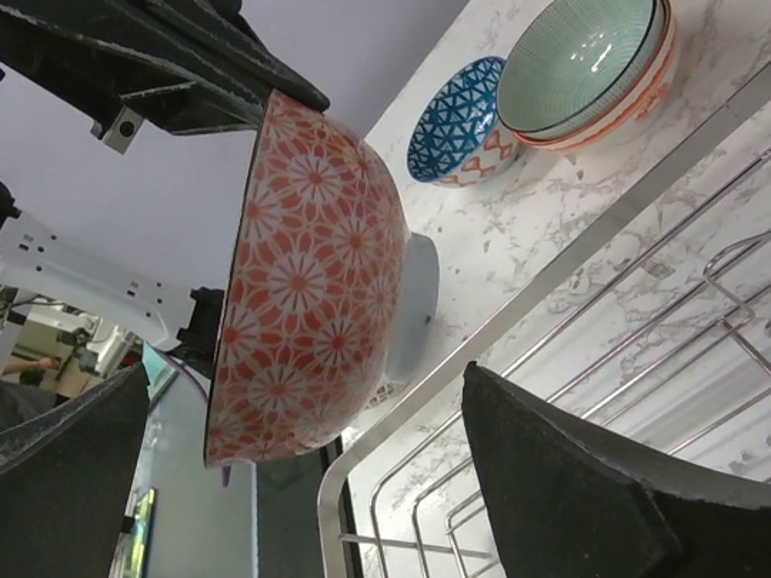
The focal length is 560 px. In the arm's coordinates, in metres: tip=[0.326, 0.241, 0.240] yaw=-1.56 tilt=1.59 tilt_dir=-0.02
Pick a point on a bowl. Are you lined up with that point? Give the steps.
Bowl: pixel (591, 43)
Spot straight below the gripper: (704, 551)
Gap right in the image ≈ 0.090 m, after correcting for the viewing angle (in raw pixels, the point is left of the landing spot)
Gap up in the image ≈ 0.308 m
Image right, in the arm's axes = (cos(yaw), sin(yaw)) = (cos(-1.56), sin(-1.56)) = (0.011, -1.000)
Image up, in the arm's axes = (-sin(yaw), cos(yaw)) = (1.000, 0.011)
Move = gap right · image right + gap up · image up = 0.090 · (0.011, -1.000) + 0.308 · (1.000, 0.011) = (0.309, -0.087) m
New position = tip + move = (0.326, 0.241) + (0.309, -0.087) = (0.635, 0.154) m
Length of the move = √(0.309² + (-0.087)²) = 0.321 m
Lined up (within 0.02 m)? 0.321 ≥ 0.02, so no
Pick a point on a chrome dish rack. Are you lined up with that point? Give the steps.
Chrome dish rack: pixel (734, 279)
Spot straight below the gripper: (704, 551)
Gap right in the image ≈ 0.072 m
Gap up in the image ≈ 0.116 m
Image right, in the arm's axes = (cos(yaw), sin(yaw)) = (cos(-1.56), sin(-1.56)) = (0.011, -1.000)
Image up, in the arm's axes = (-sin(yaw), cos(yaw)) = (1.000, 0.011)
Move = gap right · image right + gap up · image up = 0.072 · (0.011, -1.000) + 0.116 · (1.000, 0.011) = (0.117, -0.071) m
New position = tip + move = (0.326, 0.241) + (0.117, -0.071) = (0.443, 0.170) m
Length of the move = √(0.117² + (-0.071)²) = 0.137 m
Lined up (within 0.02 m)? 0.137 ≥ 0.02, so no
